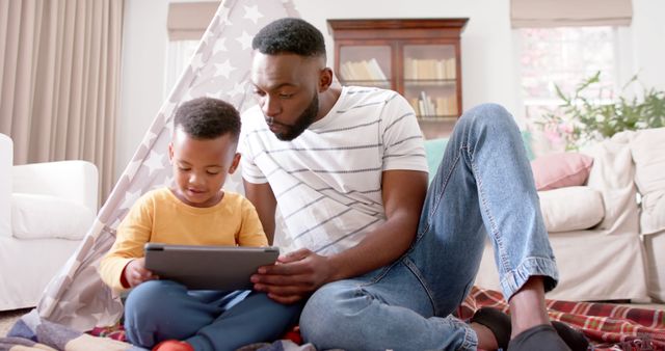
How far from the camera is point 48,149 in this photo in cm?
321

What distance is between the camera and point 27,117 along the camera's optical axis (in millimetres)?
3018

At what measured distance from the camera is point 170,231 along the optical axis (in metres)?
1.05

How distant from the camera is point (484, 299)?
1685mm

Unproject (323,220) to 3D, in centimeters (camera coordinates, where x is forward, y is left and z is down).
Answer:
(112, 2, 9)

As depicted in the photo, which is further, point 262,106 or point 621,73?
point 621,73

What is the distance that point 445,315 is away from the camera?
108cm

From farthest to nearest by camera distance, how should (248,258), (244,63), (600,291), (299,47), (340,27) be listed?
(340,27) → (600,291) → (244,63) → (299,47) → (248,258)

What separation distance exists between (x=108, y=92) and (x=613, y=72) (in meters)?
3.54

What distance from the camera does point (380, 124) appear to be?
3.66 feet

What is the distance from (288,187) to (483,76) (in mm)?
3202

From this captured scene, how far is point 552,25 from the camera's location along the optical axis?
4055 millimetres

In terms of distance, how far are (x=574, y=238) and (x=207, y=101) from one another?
5.45ft

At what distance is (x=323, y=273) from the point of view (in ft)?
3.17

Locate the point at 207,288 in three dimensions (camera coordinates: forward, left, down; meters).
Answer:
(0.99, 0.21, 0.19)

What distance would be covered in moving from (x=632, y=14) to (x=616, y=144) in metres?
2.06

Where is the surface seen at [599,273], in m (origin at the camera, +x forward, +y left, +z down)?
(2.19, -1.01, 0.37)

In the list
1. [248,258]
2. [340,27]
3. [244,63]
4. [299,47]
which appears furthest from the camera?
[340,27]

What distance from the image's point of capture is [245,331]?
933mm

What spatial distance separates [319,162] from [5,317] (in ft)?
4.07

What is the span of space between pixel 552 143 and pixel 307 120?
127 inches

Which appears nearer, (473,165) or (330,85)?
(473,165)

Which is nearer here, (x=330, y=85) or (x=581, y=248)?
(x=330, y=85)
